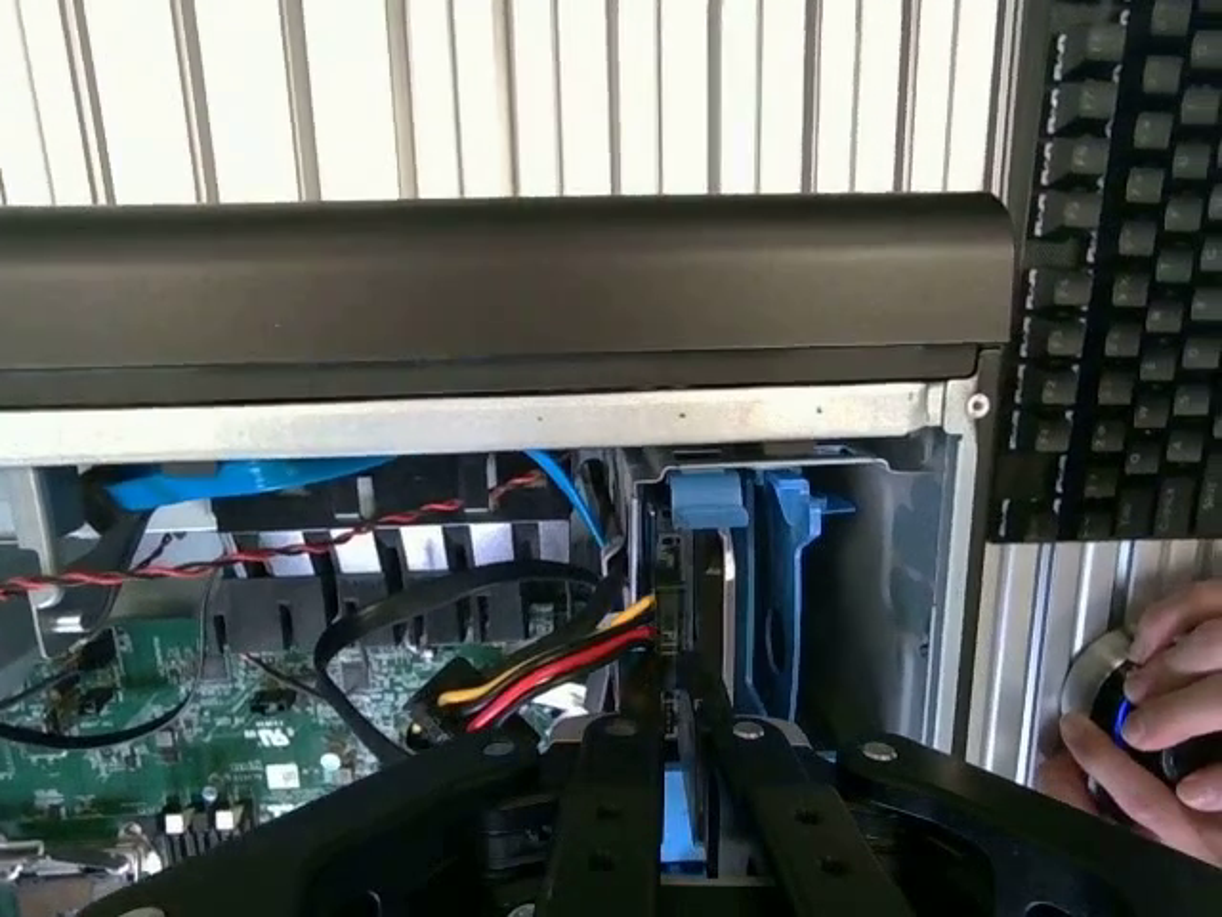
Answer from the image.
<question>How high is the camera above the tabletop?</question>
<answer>324 millimetres</answer>
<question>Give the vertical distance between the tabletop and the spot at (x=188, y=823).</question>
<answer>36 millimetres</answer>
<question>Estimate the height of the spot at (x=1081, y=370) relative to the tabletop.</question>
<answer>38 millimetres</answer>
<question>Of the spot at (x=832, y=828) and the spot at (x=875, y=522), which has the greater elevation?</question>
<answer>The spot at (x=832, y=828)</answer>
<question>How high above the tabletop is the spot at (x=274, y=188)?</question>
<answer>0 millimetres</answer>
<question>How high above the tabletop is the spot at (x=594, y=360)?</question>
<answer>176 millimetres</answer>
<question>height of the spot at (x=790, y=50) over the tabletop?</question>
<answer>0 millimetres</answer>
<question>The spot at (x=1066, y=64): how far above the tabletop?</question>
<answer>37 millimetres</answer>
